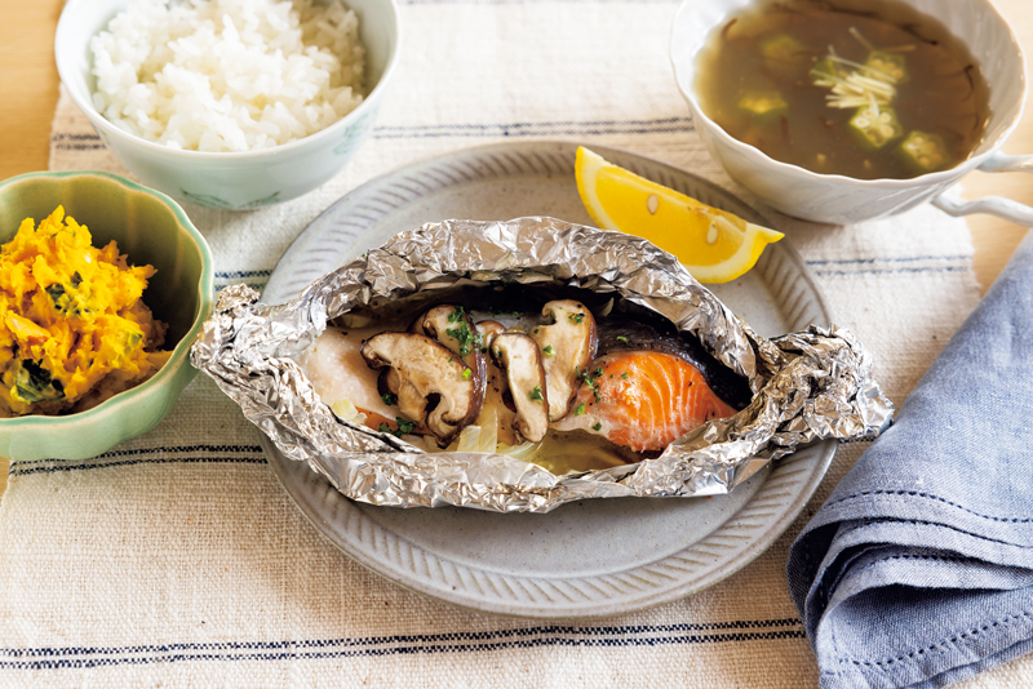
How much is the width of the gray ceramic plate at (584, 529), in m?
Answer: Somewhere near 0.194 meters.
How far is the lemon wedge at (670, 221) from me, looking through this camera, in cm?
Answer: Looks like 40.4 centimeters.
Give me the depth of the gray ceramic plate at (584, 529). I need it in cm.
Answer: Estimated at 35.4 centimeters.
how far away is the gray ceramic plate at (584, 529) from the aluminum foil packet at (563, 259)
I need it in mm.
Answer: 99 millimeters
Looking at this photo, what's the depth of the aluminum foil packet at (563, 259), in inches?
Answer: About 14.5 inches.
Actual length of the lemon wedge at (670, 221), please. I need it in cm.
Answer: close to 8.3 centimeters
